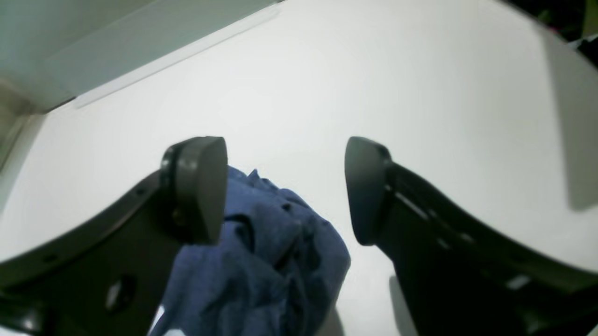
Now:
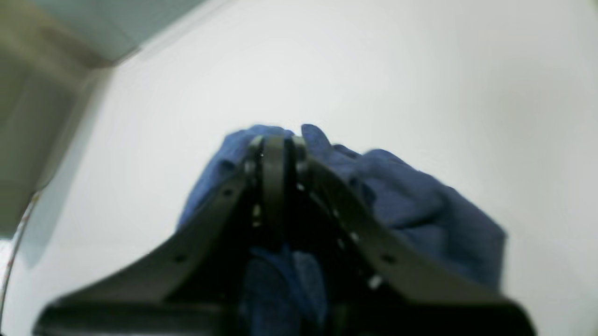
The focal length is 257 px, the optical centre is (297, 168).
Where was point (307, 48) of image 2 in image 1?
[223, 103]
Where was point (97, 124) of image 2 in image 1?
[24, 167]
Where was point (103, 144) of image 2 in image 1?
[31, 186]
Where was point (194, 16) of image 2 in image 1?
[130, 72]
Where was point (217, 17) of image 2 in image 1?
[151, 75]
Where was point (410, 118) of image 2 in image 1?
[288, 151]
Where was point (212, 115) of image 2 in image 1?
[144, 154]
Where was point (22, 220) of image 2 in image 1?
out of view
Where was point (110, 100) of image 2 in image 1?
[40, 144]
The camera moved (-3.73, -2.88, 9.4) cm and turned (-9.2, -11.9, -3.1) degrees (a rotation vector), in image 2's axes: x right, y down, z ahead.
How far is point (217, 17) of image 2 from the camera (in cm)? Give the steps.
Same point in image 1: (151, 75)
Lens distortion: small
With the camera's turn undone = (151, 75) rotated by (9.2, 11.9, 3.1) degrees = (213, 30)
Parallax in y = 30 - 17 = 13 px
Pixels from centre = 30 - 168 = -138 px
Depth = (focal length * move down - pixels from centre * move ahead) / parallax = (257 * (-2.88) - (-138) * 9.4) / 13 = (-740.16 - (-1297.2)) / 13 = 557.04 / 13 = 42.8 cm
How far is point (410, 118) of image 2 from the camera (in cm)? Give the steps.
Same point in image 1: (288, 151)
Lens distortion: small
With the camera's turn undone = (288, 151) rotated by (9.2, 11.9, 3.1) degrees = (344, 109)
Parallax in x = 344 - 410 = -66 px
Pixels from centre = 344 - 297 = 47 px
Depth = (focal length * move right - pixels from centre * move ahead) / parallax = (257 * (-3.73) - 47 * 9.4) / (-66) = (-958.61 - 441.8) / (-66) = -1400.41 / (-66) = 21.2 cm
